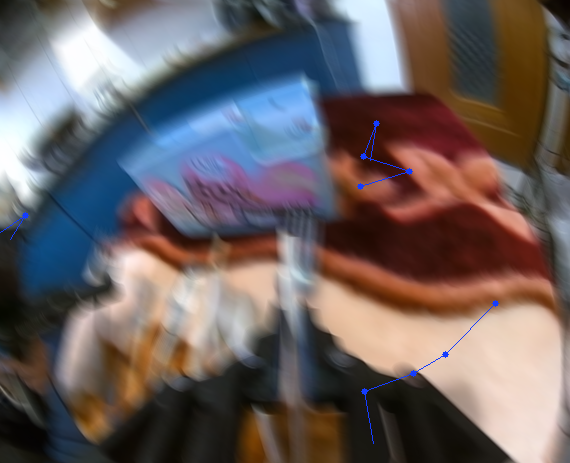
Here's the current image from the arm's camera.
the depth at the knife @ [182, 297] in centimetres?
It's about 19.0 cm away.

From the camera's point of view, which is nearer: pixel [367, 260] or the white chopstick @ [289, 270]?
The white chopstick @ [289, 270], it seems.

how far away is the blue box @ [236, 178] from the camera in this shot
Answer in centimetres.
17.5 cm or so.

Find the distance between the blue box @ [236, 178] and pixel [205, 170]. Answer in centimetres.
About 2.6 cm apart.

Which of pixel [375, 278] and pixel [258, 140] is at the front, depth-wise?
Going with pixel [375, 278].

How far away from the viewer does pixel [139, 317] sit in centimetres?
Roughly 19.6 cm from the viewpoint.

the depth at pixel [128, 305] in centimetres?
It's about 21.4 cm away.

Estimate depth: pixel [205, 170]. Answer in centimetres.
The depth is 17.3 cm.

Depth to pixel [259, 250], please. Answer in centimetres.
Roughly 19.8 cm.

